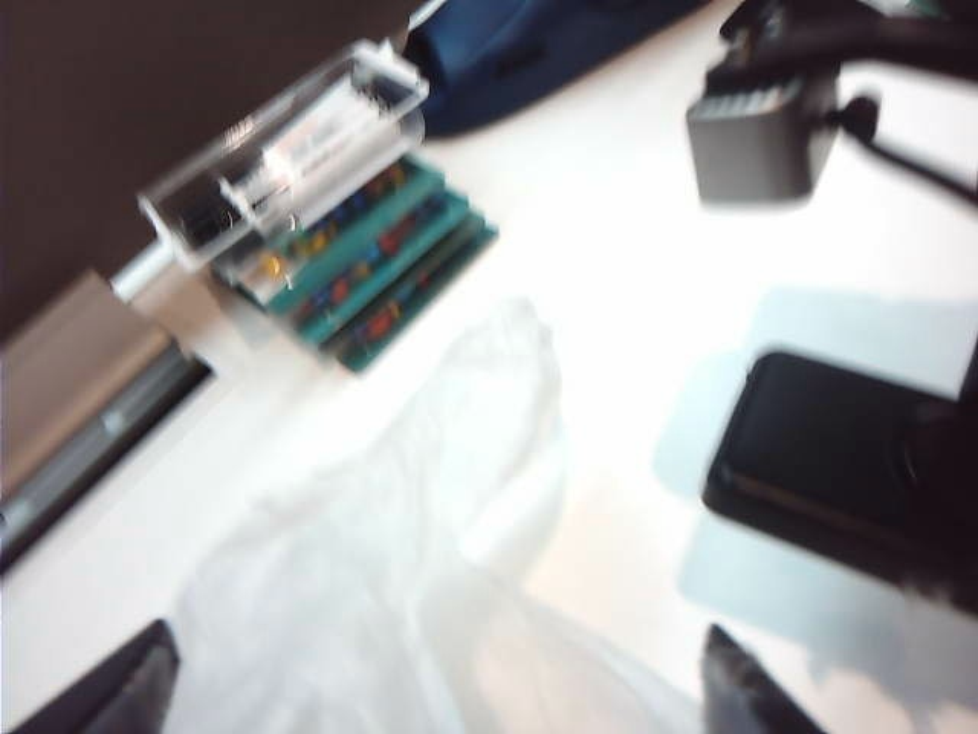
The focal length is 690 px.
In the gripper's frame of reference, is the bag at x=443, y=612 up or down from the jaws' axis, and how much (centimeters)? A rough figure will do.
Down by 15 cm.
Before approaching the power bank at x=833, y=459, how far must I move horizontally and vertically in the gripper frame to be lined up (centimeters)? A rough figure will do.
Right by 9 cm, then down by 3 cm.
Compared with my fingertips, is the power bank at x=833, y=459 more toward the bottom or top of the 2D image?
Top.
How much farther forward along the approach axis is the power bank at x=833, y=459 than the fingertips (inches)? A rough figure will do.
About 3 in.
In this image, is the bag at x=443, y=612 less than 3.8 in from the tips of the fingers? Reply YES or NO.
NO.
